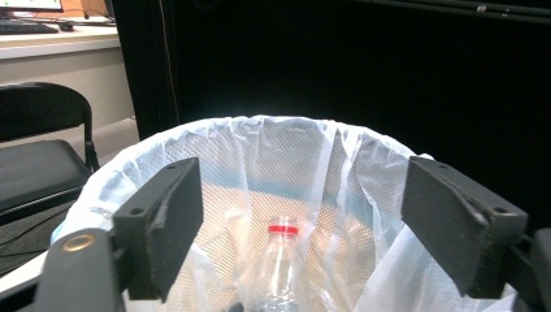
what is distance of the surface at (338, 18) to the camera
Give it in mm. 1146 mm
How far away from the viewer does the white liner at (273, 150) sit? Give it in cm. 27 cm
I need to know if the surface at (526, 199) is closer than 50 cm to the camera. No
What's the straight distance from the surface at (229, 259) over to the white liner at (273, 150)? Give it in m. 0.13 m
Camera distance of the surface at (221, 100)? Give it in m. 1.60 m
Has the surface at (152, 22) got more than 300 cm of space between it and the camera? No
